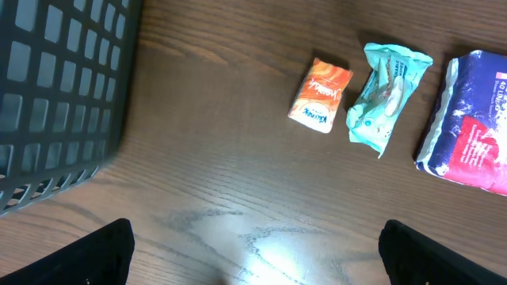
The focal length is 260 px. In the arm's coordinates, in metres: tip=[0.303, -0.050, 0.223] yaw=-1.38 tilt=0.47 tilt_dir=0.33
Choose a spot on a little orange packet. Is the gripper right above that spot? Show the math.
Little orange packet: pixel (314, 109)
Going straight down, the gripper lands at: (267, 171)
Gap right in the image ~ 0.052 m
Gap up in the image ~ 0.073 m
Image right, in the arm's axes = (cos(yaw), sin(yaw)) = (cos(-1.38), sin(-1.38)) = (0.190, -0.982)
Image up, in the arm's axes = (-sin(yaw), cos(yaw)) = (0.982, 0.190)
Move = gap right * image right + gap up * image up = 0.052 * (0.190, -0.982) + 0.073 * (0.982, 0.190) = (0.082, -0.037) m
Goal = tip + move = (0.303, -0.050) + (0.082, -0.037) = (0.385, -0.087) m
Length of the move = sqrt(0.082**2 + (-0.037)**2) = 0.090 m
Lined up (within 0.02 m)? 0.090 >= 0.02, so no
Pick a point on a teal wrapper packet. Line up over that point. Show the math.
Teal wrapper packet: pixel (400, 64)
Going straight down, the gripper lands at: (267, 171)
Gap right in the image ~ 0.141 m
Gap up in the image ~ 0.119 m
Image right, in the arm's axes = (cos(yaw), sin(yaw)) = (cos(-1.38), sin(-1.38)) = (0.190, -0.982)
Image up, in the arm's axes = (-sin(yaw), cos(yaw)) = (0.982, 0.190)
Move = gap right * image right + gap up * image up = 0.141 * (0.190, -0.982) + 0.119 * (0.982, 0.190) = (0.144, -0.116) m
Goal = tip + move = (0.303, -0.050) + (0.144, -0.116) = (0.447, -0.166) m
Length of the move = sqrt(0.144**2 + (-0.116)**2) = 0.185 m
Lined up to begin with (within 0.02 m)? 0.185 >= 0.02, so no
